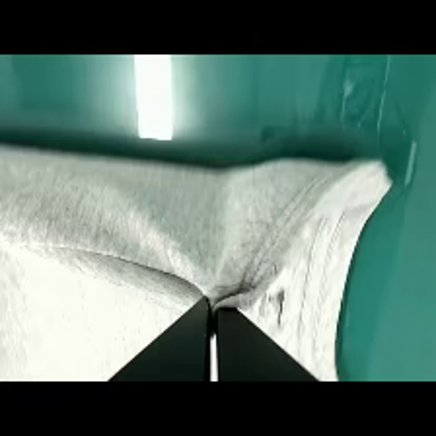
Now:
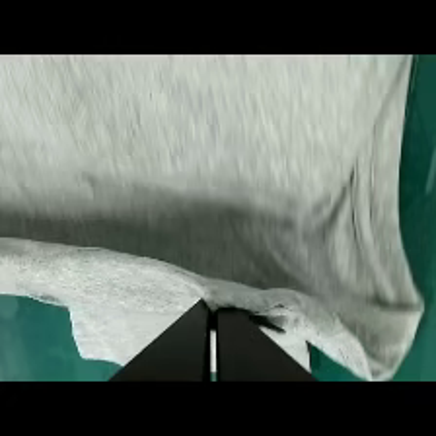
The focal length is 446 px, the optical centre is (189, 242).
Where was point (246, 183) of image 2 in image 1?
hidden
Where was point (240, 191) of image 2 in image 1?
hidden
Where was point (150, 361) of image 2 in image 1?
on the gripper
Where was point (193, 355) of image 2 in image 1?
on the gripper
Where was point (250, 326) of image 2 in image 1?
on the gripper
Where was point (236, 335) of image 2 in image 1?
on the gripper
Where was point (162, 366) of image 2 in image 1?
on the gripper
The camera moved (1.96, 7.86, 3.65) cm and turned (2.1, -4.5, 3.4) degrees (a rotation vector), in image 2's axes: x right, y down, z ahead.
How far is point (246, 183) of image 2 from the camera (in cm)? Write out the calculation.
Match in image 1: hidden, so can't triangulate
Estimated depth ≈ 21.7 cm
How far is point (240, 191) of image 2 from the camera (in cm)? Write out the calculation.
Match in image 1: hidden, so can't triangulate
Estimated depth ≈ 21.9 cm
